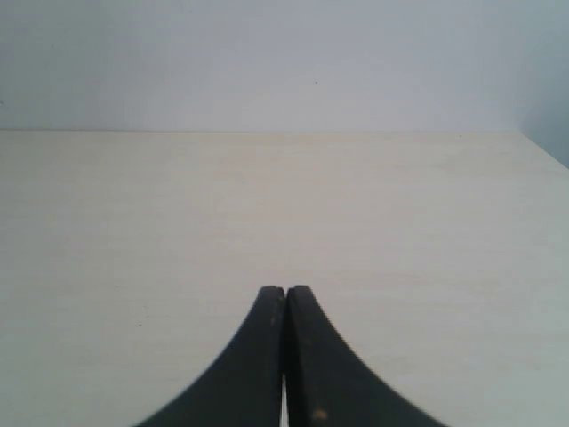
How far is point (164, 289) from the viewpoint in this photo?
1.262 ft

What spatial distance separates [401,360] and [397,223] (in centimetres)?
17.9

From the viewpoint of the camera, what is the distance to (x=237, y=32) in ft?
1.939

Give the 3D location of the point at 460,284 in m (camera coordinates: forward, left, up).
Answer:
(0.404, -0.162, -0.080)

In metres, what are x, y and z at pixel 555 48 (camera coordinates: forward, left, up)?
(0.625, -0.385, 0.210)

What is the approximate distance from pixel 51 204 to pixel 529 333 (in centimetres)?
48.6

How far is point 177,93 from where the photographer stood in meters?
0.636

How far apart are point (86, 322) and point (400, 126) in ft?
1.707

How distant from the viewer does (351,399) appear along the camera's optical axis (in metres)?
0.067

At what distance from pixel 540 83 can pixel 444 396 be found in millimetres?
535

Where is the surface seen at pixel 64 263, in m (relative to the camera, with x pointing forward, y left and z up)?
(0.408, 0.202, -0.061)

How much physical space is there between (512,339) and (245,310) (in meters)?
0.215

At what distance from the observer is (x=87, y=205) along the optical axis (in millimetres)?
490

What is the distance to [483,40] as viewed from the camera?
61.5 centimetres

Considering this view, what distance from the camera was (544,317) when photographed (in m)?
0.373

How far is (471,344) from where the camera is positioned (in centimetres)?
34.7

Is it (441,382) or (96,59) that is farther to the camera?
(96,59)

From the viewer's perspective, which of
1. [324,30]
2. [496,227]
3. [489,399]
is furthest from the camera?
[324,30]

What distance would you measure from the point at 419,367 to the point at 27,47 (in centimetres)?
60.7

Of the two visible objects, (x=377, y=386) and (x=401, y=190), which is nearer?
(x=377, y=386)

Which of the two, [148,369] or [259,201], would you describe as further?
[259,201]

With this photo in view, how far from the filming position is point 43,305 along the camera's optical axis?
365mm

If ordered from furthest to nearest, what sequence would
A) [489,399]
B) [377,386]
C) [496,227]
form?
1. [496,227]
2. [489,399]
3. [377,386]
